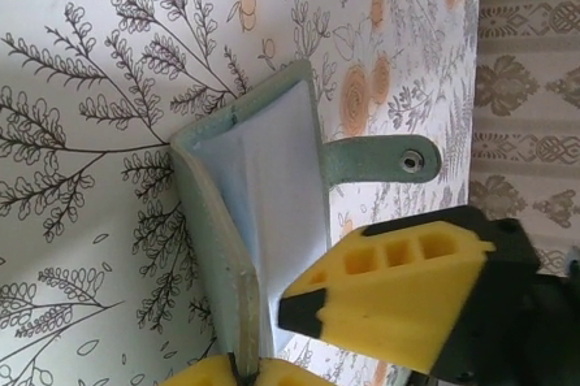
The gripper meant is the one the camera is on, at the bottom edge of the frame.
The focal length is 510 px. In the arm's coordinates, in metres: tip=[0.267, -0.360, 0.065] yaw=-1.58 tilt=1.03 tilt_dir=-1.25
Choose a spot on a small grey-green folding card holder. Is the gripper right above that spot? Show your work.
Small grey-green folding card holder: pixel (255, 172)
Going straight down, the gripper lands at: (69, 328)
Gap right in the picture: about 0.075 m
Gap up in the picture: about 0.030 m
Picture right, in the arm's axes = (cos(yaw), sin(yaw)) = (cos(-1.58), sin(-1.58)) = (-0.009, -1.000)
Picture up, in the arm's axes = (-sin(yaw), cos(yaw)) = (1.000, -0.009)
Move = gap right * picture right + gap up * picture up = 0.075 * (-0.009, -1.000) + 0.030 * (1.000, -0.009) = (0.029, -0.075) m
New position = tip + move = (0.267, -0.360) + (0.029, -0.075) = (0.296, -0.435) m
Length of the move = sqrt(0.029^2 + (-0.075)^2) = 0.080 m
Lined up (within 0.02 m)? 0.080 >= 0.02, so no
